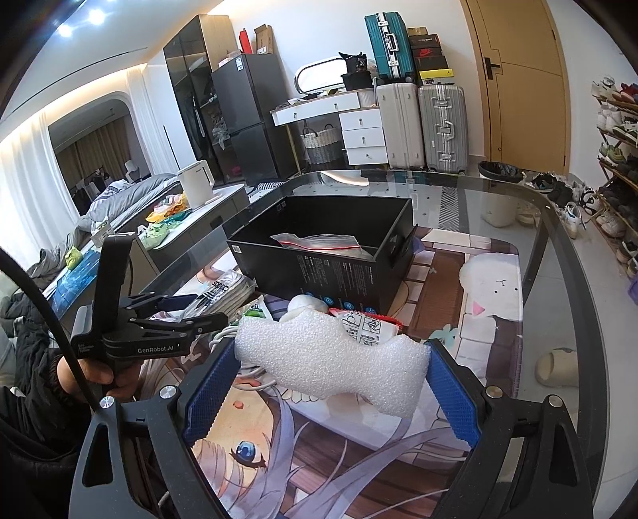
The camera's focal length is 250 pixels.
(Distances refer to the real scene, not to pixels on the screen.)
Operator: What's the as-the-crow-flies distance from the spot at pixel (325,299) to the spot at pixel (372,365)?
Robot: 131 millimeters.
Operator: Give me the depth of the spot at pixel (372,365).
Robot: 107 millimeters.
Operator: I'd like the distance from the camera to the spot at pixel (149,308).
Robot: 232 millimeters.
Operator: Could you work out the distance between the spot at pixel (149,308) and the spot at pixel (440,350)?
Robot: 297 millimeters.
